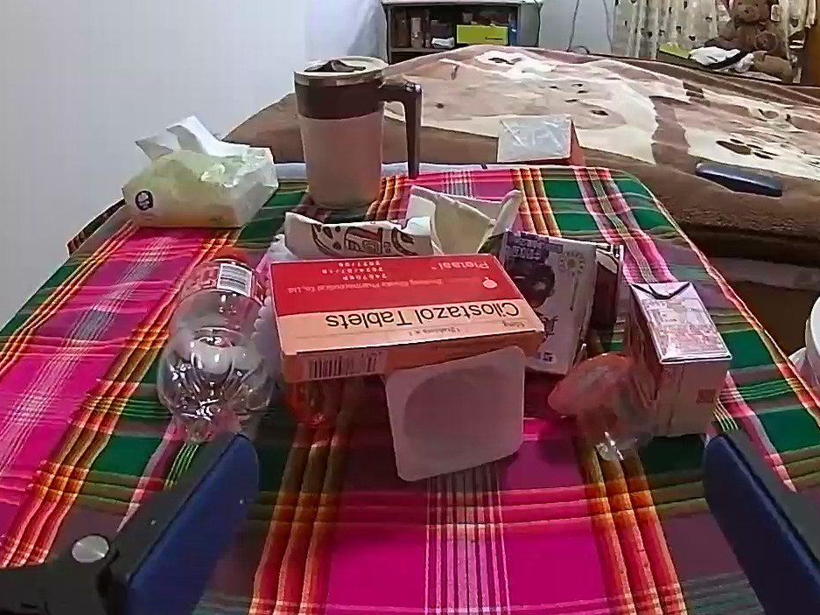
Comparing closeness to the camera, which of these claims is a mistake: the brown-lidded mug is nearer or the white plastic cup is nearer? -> The brown-lidded mug is nearer
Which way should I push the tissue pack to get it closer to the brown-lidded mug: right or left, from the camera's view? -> Right
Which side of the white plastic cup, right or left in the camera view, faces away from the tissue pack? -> Right
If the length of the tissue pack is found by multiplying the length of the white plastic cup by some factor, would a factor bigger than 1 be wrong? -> No
